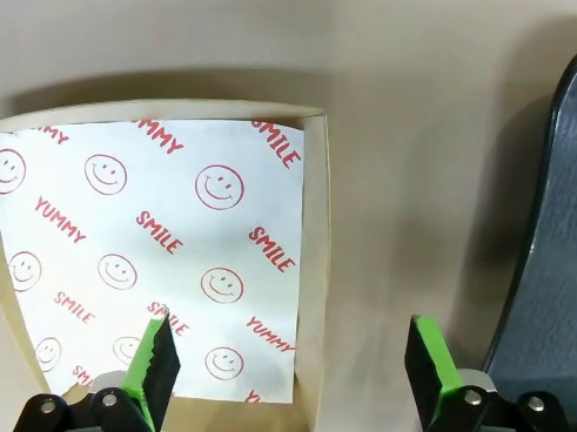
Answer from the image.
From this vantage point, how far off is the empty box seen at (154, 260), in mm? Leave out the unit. 160
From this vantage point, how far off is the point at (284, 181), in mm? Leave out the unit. 141
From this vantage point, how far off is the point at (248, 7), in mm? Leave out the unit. 120
